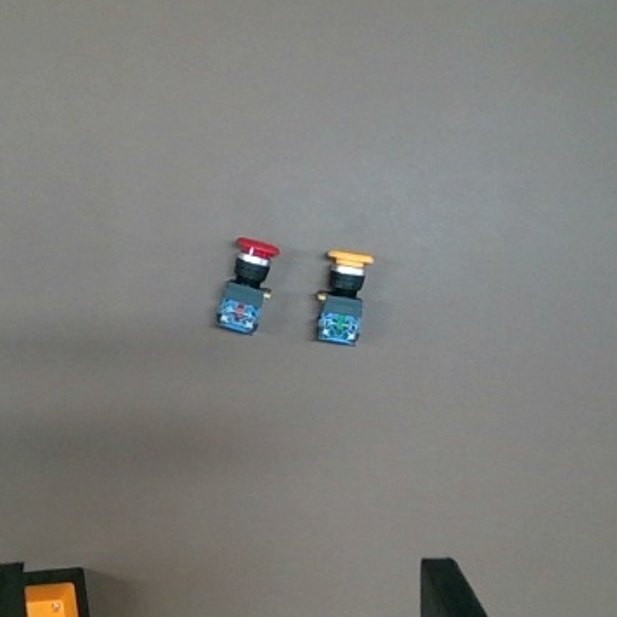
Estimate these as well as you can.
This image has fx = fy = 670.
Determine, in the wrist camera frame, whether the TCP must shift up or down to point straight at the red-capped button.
Up
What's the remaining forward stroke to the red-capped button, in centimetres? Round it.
~41 centimetres
